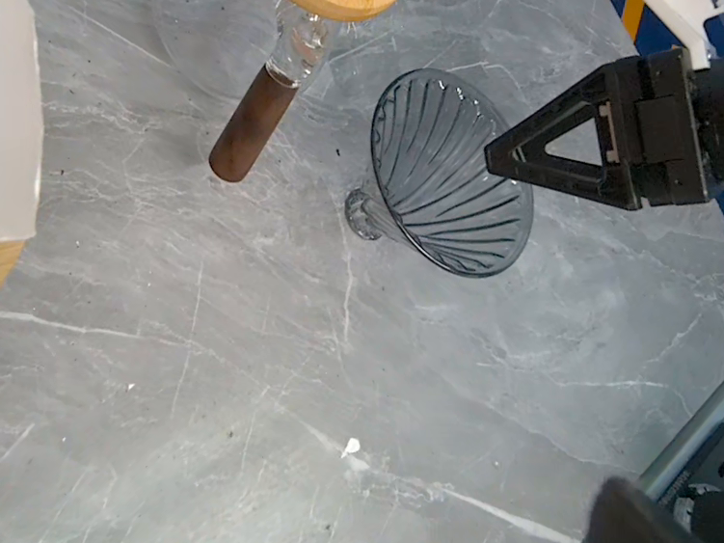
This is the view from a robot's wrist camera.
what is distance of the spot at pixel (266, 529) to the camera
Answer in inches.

It's 13.5in away.

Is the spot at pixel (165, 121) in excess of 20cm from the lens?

yes

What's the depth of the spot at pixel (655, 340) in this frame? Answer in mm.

Estimated at 556mm.

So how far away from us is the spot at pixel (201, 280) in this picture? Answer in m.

Roughly 0.346m from the viewpoint.

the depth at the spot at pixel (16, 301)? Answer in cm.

Maybe 29.1cm.

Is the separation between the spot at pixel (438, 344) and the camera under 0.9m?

yes

